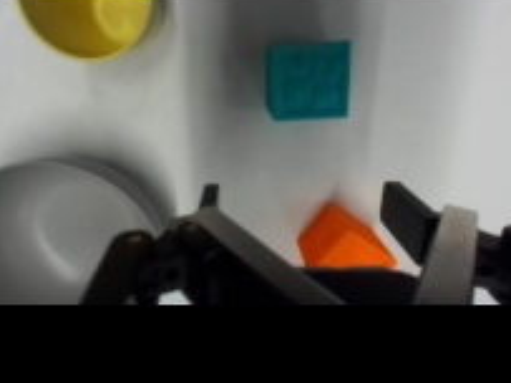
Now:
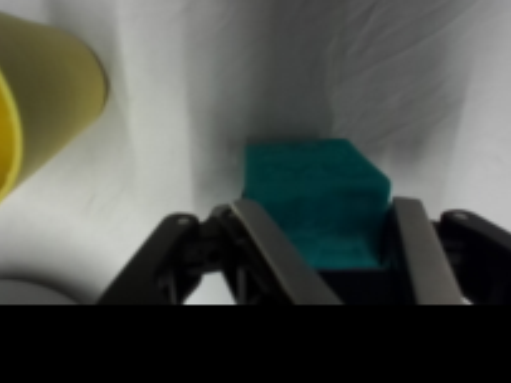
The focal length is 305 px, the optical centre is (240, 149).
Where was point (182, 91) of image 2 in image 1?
[212, 19]
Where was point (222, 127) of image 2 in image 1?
[238, 44]
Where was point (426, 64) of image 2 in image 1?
[363, 3]
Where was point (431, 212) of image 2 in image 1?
[372, 104]
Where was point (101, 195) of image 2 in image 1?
[151, 95]
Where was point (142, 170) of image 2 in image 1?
[181, 76]
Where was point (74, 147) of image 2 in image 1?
[135, 59]
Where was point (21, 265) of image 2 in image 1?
[85, 155]
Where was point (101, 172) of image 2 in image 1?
[153, 78]
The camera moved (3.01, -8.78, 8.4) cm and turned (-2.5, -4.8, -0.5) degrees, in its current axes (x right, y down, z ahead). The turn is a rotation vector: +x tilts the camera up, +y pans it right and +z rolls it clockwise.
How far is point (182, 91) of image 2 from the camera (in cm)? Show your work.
In image 1: (212, 19)
Lens distortion: small
With the camera's turn undone = (212, 19) rotated by (2.5, 4.8, 0.5) degrees = (239, 3)
Disparity in y = 3 − 91 = -88 px
Pixels from centre = 3 − 149 = -146 px
Depth = (focal length × move down − pixels from centre × move ahead) ÷ disparity = (305 × (-8.78) − (-146) × 8.4) ÷ (-88) = (-2677.9 − (-1226.4)) ÷ (-88) = -1451.5 ÷ (-88) = 16.5 cm
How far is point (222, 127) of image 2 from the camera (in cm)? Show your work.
In image 1: (238, 44)
Lens distortion: small
With the camera's turn undone = (238, 44) rotated by (2.5, 4.8, 0.5) degrees = (265, 29)
Disparity in y = 29 − 127 = -98 px
Pixels from centre = 29 − 149 = -120 px
Depth = (focal length × move down − pixels from centre × move ahead) ÷ disparity = (305 × (-8.78) − (-120) × 8.4) ÷ (-98) = (-2677.9 − (-1008)) ÷ (-98) = -1669.9 ÷ (-98) = 17.0 cm
